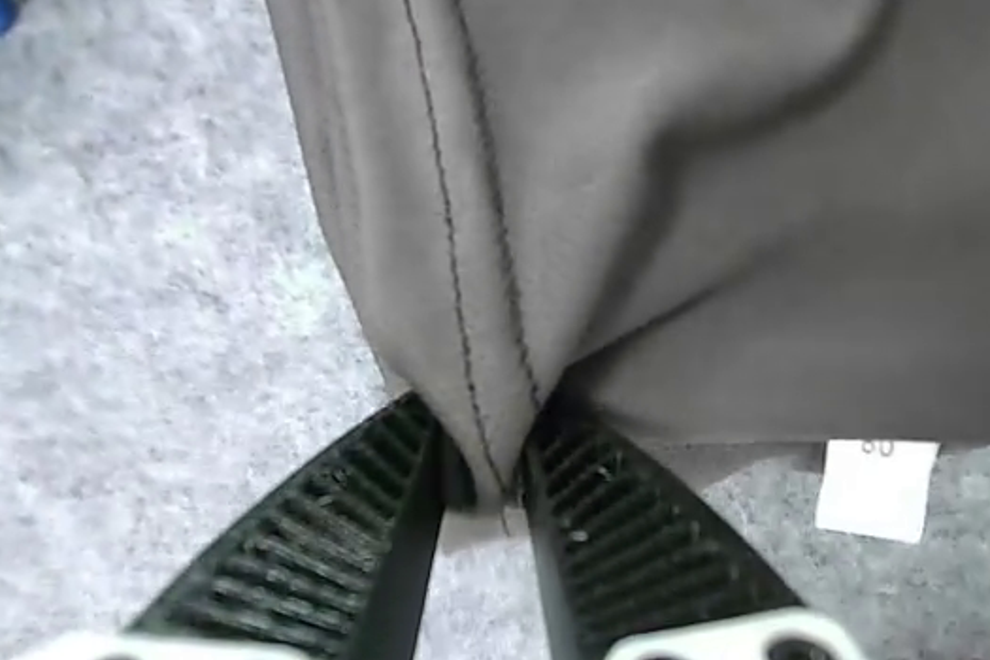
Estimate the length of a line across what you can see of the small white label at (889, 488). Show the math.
Physical span ≈ 1.9 cm
Opposite edges: (822, 477), (928, 495)
Span in the image = √((928 - 822)² + (495 - 477)²) = 108 px
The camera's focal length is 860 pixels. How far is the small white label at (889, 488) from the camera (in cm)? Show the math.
Distance = focal length · physical span / span in the image = 860 · 1.9 / 108 = 15.1 cm
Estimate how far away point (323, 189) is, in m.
0.14
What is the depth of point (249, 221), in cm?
14.2
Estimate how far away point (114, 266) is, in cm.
14.6
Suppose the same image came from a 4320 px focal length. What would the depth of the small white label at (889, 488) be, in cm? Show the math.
Distance = focal length · physical span / span in the image = 4320 · 1.9 / 108 = 76.0 cm
